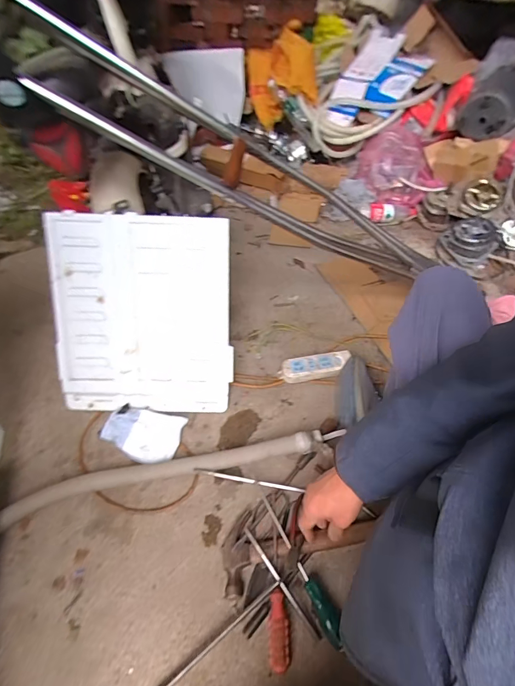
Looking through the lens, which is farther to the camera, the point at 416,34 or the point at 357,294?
the point at 416,34

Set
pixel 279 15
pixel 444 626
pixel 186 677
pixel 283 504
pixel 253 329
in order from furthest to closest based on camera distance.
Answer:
pixel 279 15 > pixel 253 329 > pixel 283 504 > pixel 186 677 > pixel 444 626

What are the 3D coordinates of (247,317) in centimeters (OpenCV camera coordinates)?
(-2.5, -6.9, 100.5)

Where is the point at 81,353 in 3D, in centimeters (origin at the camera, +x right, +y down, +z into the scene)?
(-36.8, 2.3, 78.7)

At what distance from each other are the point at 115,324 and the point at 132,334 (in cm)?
3.8

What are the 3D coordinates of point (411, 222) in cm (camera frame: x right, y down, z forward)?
(52.6, -41.1, 124.4)

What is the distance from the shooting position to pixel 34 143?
0.596m

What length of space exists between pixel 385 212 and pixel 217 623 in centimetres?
120.7

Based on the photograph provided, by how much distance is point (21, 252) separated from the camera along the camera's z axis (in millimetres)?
1182

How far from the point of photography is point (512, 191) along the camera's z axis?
1.127 m

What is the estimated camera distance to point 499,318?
0.646 m

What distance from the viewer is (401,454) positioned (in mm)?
427

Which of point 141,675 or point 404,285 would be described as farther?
point 404,285

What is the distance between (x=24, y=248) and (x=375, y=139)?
1255 mm

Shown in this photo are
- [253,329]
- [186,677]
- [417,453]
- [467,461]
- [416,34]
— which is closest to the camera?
[467,461]

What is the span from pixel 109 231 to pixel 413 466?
65.9cm

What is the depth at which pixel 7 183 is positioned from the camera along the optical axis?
133.2 cm

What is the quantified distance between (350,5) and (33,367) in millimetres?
1662

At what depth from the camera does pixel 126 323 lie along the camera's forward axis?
0.784 metres

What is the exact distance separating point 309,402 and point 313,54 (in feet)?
4.336

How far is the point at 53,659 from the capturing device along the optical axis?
1.824 feet

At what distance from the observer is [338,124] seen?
136.2cm

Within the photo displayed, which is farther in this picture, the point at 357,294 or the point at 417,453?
the point at 357,294
